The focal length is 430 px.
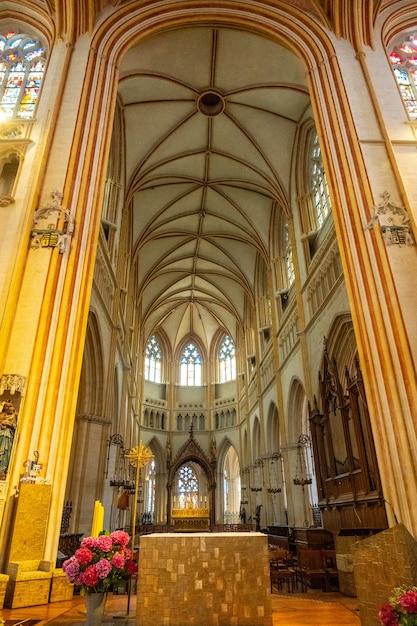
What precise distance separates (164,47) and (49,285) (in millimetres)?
10150

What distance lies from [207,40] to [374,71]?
5.90m

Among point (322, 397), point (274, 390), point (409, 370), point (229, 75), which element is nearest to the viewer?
point (409, 370)

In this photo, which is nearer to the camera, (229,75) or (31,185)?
(31,185)

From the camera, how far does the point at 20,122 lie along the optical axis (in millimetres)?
10781

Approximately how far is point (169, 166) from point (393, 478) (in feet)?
51.0

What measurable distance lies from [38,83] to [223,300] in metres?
19.6

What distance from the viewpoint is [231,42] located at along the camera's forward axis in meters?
14.5

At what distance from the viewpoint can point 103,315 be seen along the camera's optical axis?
48.6 ft

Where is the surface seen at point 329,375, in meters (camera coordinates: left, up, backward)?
(-3.46, -1.78, -12.41)

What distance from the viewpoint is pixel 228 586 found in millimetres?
4055

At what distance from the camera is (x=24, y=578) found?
6.20 m

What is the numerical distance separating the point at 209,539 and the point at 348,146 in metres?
9.39

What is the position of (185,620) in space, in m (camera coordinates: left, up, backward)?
(0.21, -2.80, -3.95)

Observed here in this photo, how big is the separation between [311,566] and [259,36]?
14737mm

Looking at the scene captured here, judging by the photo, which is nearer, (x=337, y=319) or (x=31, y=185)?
(x=31, y=185)

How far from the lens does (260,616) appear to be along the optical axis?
3.97 metres

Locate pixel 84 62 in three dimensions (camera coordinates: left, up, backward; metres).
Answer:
(3.26, 6.59, -11.42)

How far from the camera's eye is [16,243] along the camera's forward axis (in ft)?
28.4

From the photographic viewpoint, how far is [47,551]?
22.8ft

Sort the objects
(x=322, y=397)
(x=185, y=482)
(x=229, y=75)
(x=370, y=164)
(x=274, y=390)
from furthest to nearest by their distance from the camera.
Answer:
(x=185, y=482) → (x=274, y=390) → (x=229, y=75) → (x=322, y=397) → (x=370, y=164)

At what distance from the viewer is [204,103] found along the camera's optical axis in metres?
16.5

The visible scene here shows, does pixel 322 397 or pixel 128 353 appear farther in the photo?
pixel 128 353
